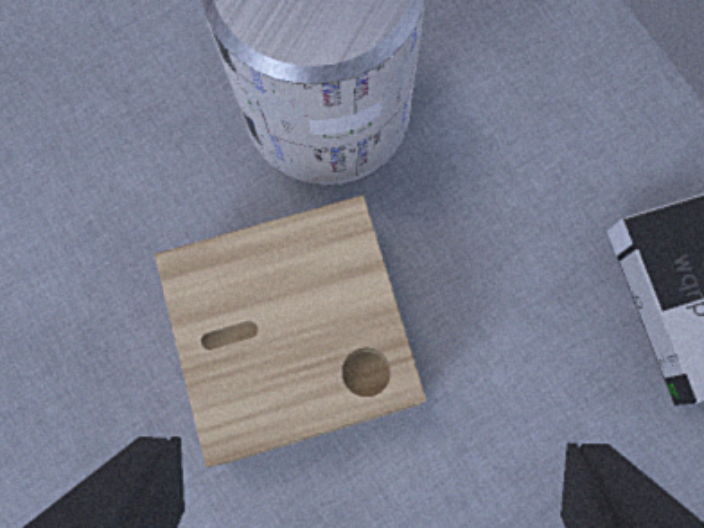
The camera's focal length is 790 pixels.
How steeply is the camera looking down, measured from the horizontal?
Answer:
approximately 77 degrees
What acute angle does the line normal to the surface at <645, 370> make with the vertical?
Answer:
approximately 0 degrees
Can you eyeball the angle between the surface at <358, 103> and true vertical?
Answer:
approximately 0 degrees
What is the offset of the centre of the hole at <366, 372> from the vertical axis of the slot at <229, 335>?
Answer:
approximately 2 inches
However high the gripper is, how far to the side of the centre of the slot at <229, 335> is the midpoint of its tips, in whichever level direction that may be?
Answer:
approximately 3 inches
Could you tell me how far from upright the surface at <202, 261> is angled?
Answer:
approximately 90 degrees
